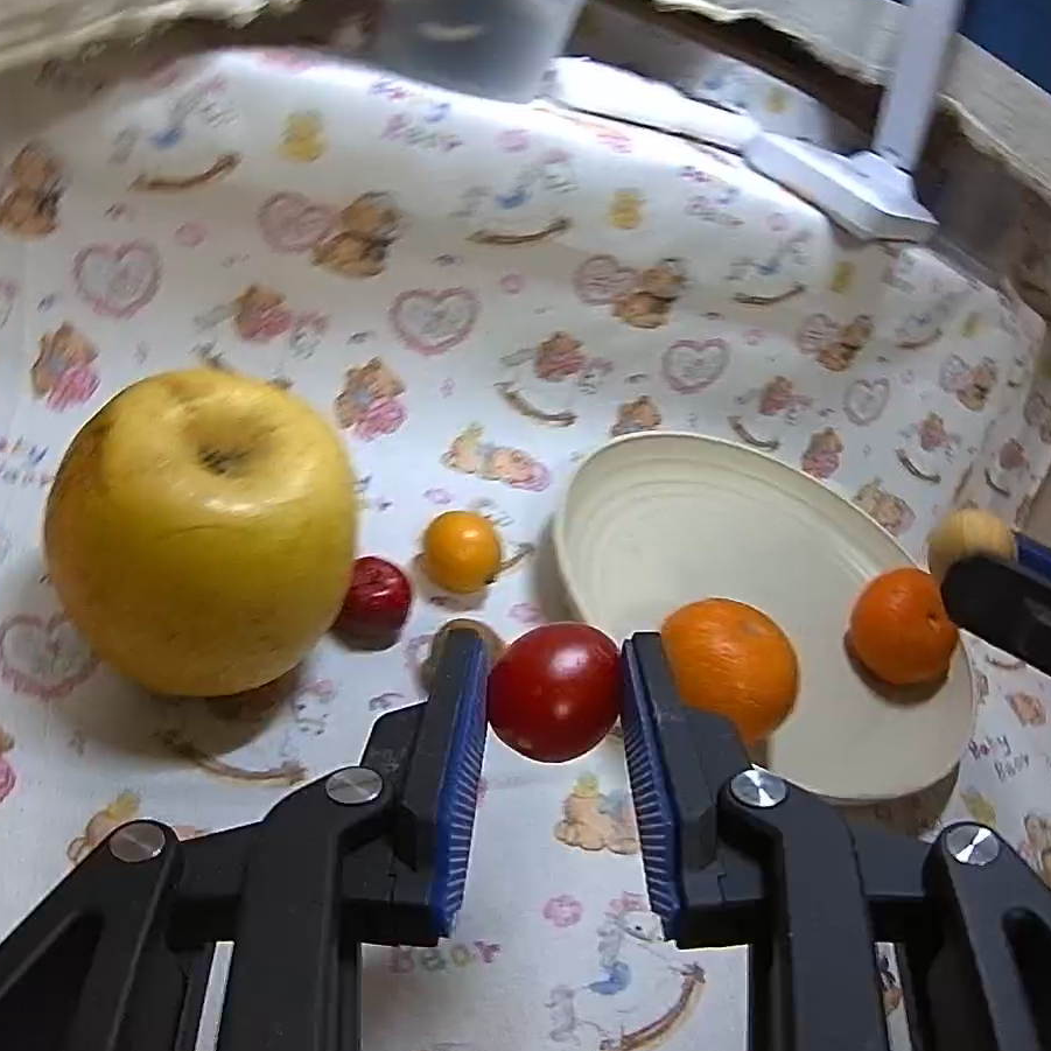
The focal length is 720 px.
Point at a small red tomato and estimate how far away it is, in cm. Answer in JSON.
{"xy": [552, 695], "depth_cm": 11.5}
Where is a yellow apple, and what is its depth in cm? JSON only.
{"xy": [202, 505], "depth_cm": 14.9}
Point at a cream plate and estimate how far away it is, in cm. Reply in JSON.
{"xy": [668, 516], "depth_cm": 31.6}
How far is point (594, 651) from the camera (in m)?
0.12
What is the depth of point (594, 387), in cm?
34.0
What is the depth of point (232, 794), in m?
0.16
